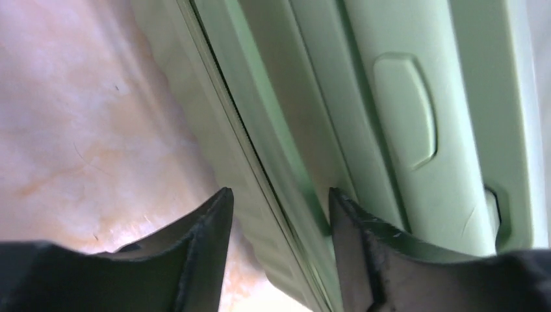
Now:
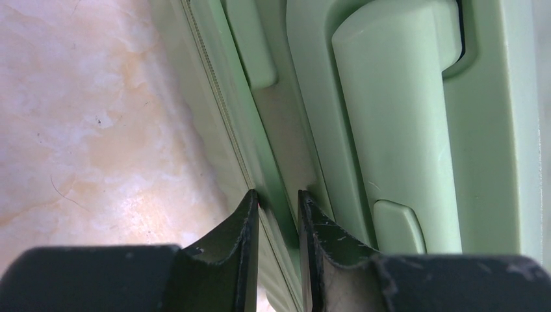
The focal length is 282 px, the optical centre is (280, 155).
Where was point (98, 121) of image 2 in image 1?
[116, 88]
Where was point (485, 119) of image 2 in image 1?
out of view
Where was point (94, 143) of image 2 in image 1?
[114, 110]
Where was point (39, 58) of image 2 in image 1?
[55, 25]
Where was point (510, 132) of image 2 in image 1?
out of view
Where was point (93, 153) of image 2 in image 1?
[114, 119]
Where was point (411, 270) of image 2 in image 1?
on the gripper
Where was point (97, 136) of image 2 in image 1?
[116, 102]
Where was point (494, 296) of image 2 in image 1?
on the gripper
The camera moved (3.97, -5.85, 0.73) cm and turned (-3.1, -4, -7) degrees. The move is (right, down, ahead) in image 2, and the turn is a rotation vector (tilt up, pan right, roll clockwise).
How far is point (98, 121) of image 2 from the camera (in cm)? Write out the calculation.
Match in image 1: (116, 88)
Lens distortion: small
Without the rotation = (116, 88) rotated by (3.1, 4, 7) degrees = (149, 56)
Disparity in y = 56 - 121 = -65 px
Pixels from centre = 56 - 155 = -99 px
Depth = (focal length · move down - pixels from centre · move ahead) / disparity = (282 · (-5.85) - (-99) · 0.73) / (-65) = (-1649.7 - (-72.27)) / (-65) = -1577.43 / (-65) = 24.3 cm
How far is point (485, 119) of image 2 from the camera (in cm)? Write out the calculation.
Match in image 1: out of view, so can't triangulate
Depth by eye ≈ 9.6 cm
